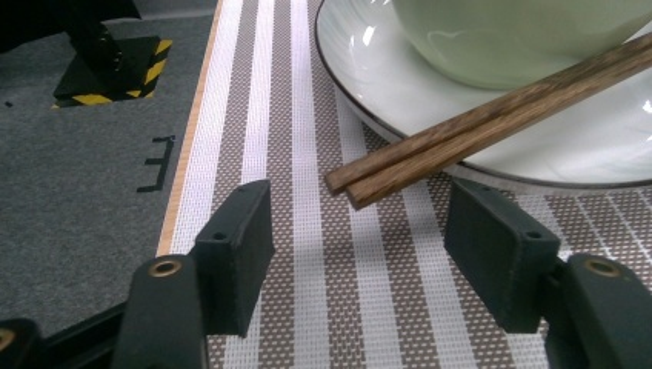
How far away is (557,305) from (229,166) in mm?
128

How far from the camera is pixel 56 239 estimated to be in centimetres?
84.3

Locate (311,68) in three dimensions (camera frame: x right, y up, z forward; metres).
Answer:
(-0.009, 0.065, 0.188)

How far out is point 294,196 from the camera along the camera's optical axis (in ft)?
0.46

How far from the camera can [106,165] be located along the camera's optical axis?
972 millimetres

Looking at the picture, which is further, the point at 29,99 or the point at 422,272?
the point at 29,99

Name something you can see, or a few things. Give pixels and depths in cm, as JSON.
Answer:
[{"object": "pale green bowl", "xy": [523, 39], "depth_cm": 11.7}, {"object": "striped placemat", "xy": [308, 100], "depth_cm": 17.2}, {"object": "white plate", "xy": [369, 54], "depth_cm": 17.6}]

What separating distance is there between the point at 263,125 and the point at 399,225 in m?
0.08

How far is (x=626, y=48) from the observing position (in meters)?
0.12

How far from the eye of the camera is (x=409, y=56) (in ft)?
0.57

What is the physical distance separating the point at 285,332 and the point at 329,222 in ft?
0.14

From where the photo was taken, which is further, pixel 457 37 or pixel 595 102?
pixel 595 102

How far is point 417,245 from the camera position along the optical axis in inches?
4.91

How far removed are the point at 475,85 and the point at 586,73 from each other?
0.04m

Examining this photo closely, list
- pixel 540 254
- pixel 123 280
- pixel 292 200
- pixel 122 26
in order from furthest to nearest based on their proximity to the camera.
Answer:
1. pixel 122 26
2. pixel 123 280
3. pixel 292 200
4. pixel 540 254

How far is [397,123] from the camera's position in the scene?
148 mm

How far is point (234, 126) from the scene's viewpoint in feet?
0.54

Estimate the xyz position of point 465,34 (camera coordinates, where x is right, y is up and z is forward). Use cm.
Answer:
(5.2, 5.6, 12.4)
